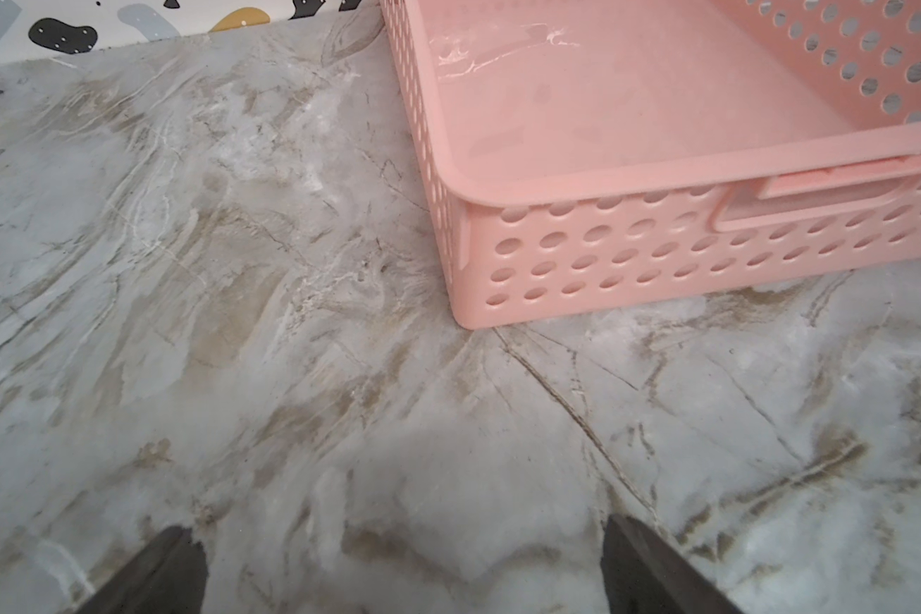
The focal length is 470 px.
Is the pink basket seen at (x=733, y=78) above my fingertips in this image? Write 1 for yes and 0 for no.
1
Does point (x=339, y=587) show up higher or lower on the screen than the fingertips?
lower
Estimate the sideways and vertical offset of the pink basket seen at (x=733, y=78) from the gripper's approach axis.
right by 0.200 m and up by 0.057 m
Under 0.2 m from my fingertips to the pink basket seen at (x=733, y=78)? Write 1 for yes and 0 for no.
0
